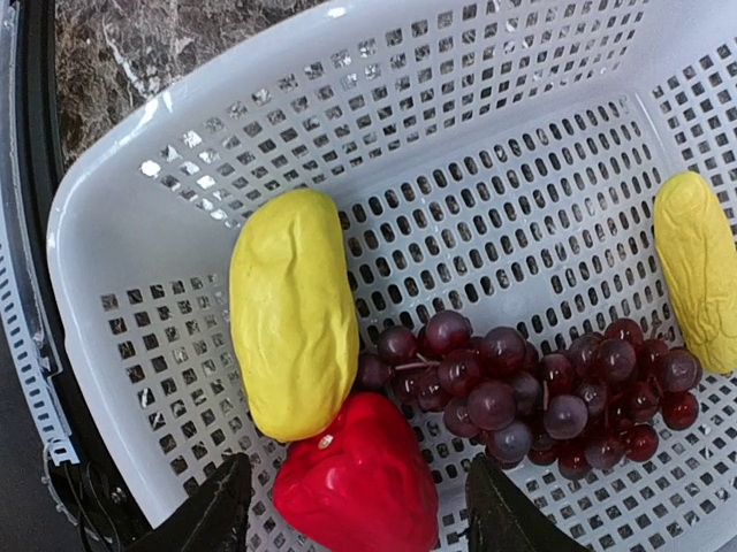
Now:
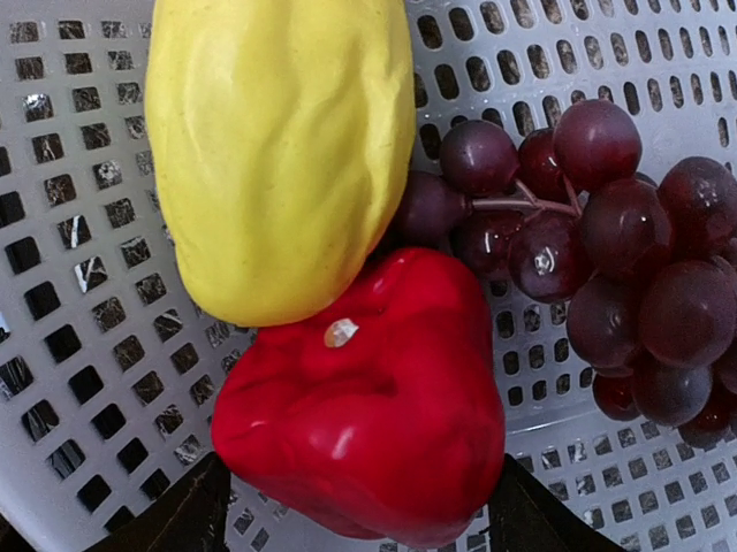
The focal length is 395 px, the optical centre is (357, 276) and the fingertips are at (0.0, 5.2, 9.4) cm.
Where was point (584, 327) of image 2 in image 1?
[449, 420]
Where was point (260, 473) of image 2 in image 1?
[297, 512]
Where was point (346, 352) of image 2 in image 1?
[328, 449]
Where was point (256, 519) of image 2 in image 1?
[286, 541]
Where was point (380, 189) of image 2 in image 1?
[344, 372]
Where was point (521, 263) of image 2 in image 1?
[418, 395]
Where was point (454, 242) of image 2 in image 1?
[393, 387]
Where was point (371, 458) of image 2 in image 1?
[342, 483]
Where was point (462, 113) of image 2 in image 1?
[388, 316]
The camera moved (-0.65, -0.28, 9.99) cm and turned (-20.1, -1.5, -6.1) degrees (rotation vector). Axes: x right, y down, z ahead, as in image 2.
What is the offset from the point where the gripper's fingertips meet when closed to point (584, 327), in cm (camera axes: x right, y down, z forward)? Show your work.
Same point in image 1: (449, 420)
Lens distortion: too large to triangulate
Depth by eye ≈ 8.0 cm
Right of the camera ≈ 5.2 cm
Down from the camera ≈ 1.2 cm
From the fingertips = (right, down, depth) - fingertips = (5.2, 1.2, 8.0) - (0.0, 5.2, 9.4) = (5.2, -4.0, -1.4) cm
Between the fingers? no
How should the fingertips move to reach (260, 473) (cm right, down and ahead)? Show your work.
Same point in image 1: (297, 512)
Lens distortion: too large to triangulate
Depth by eye ≈ 7.6 cm
Right of the camera ≈ -2.1 cm
Down from the camera ≈ 4.3 cm
From the fingertips = (right, down, depth) - fingertips = (-2.1, 4.3, 7.6) - (0.0, 5.2, 9.4) = (-2.1, -0.9, -1.8) cm
Between the fingers? maybe
